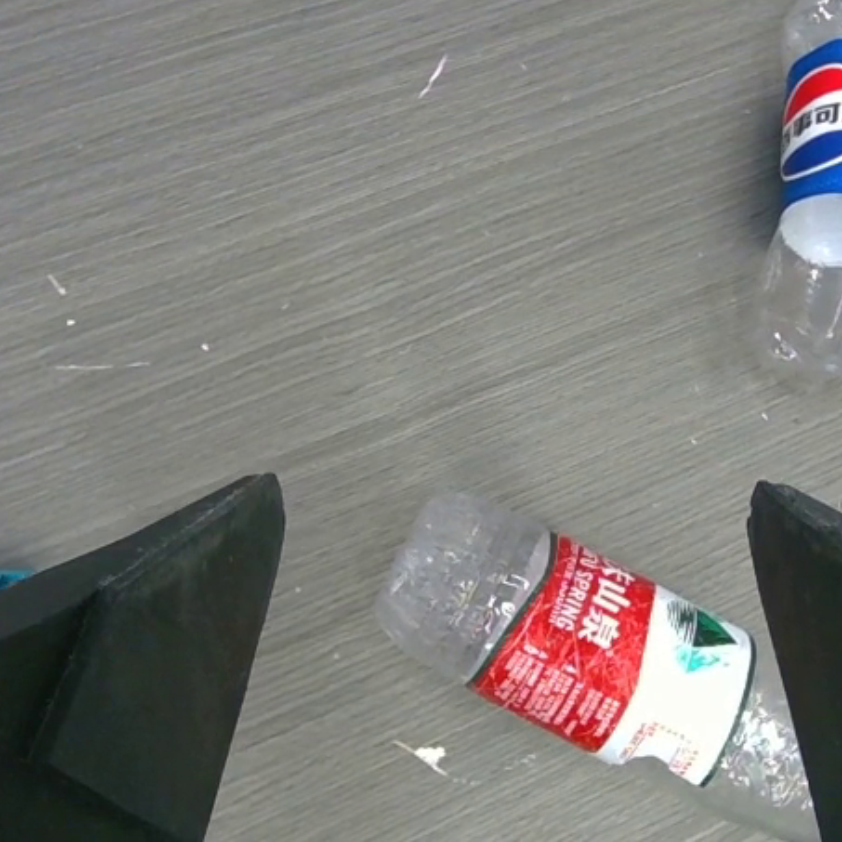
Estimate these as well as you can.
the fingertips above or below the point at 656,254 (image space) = Below
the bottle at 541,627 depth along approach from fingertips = 3.1 centimetres
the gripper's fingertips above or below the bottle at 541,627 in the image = Above
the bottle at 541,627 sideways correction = Right: 0.8 centimetres
